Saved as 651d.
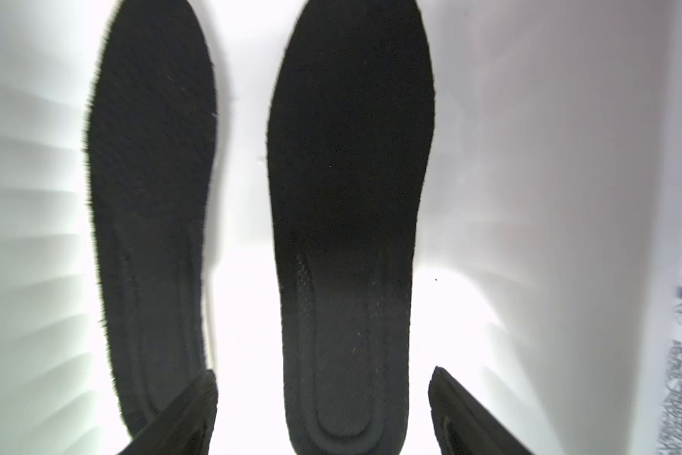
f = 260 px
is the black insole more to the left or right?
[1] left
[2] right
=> 1
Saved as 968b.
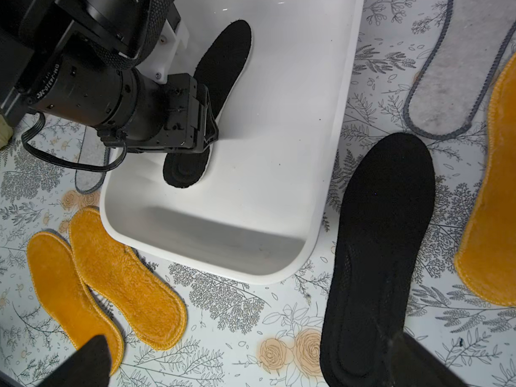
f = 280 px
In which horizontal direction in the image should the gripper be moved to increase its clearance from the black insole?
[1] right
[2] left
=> 2
